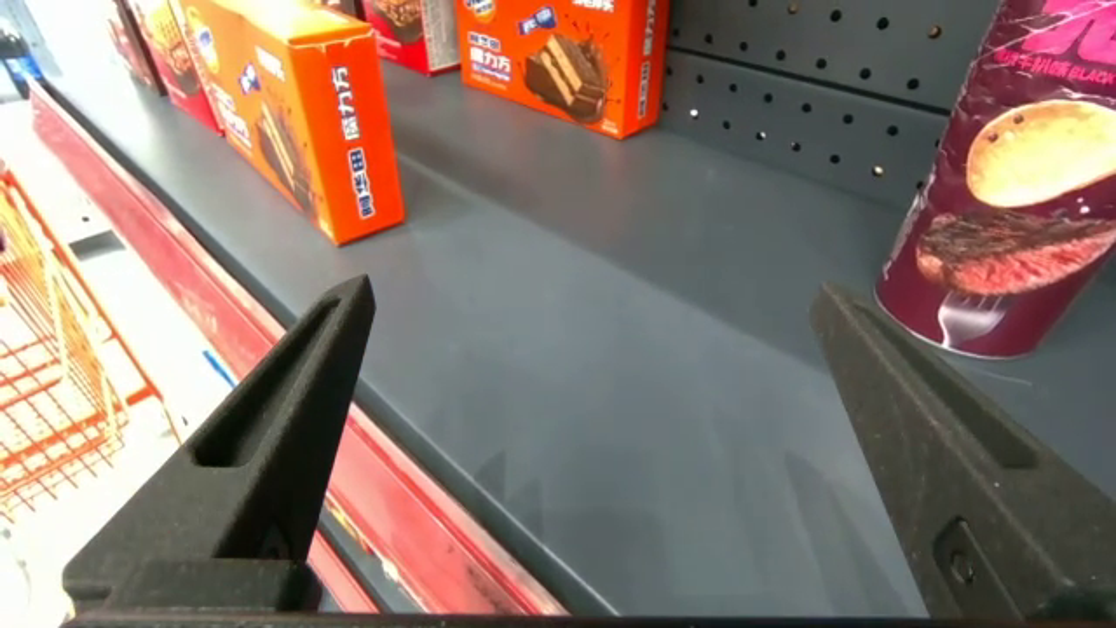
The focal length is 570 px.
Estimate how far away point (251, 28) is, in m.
0.283
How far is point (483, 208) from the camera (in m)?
0.339
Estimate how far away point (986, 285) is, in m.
0.230
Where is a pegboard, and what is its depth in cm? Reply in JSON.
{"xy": [787, 105], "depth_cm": 39.3}
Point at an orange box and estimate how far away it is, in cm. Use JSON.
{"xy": [297, 122], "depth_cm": 28.4}
